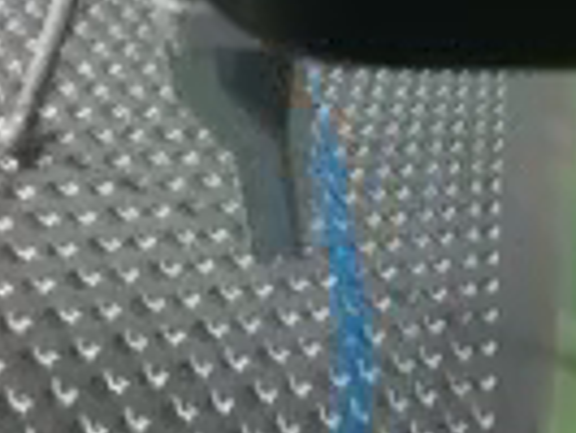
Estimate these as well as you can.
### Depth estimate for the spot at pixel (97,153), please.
Roughly 456 millimeters.

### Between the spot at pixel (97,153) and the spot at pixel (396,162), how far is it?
Roughly 133 millimeters.

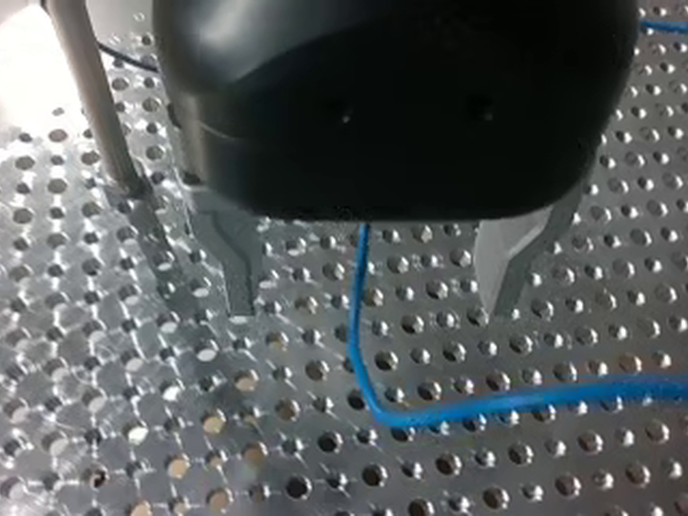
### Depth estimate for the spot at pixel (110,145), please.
Roughly 263 millimeters.

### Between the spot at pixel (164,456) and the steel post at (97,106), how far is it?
Roughly 133 millimeters.

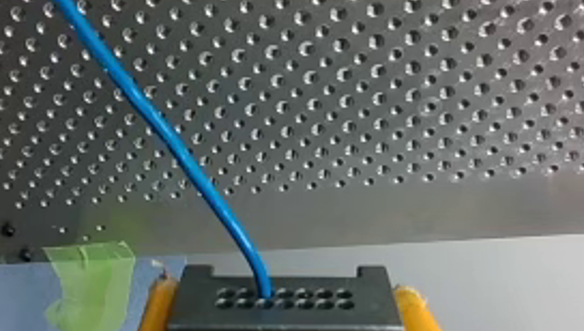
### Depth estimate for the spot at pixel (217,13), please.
Roughly 368 millimeters.

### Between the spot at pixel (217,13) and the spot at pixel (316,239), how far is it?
Roughly 199 millimeters.

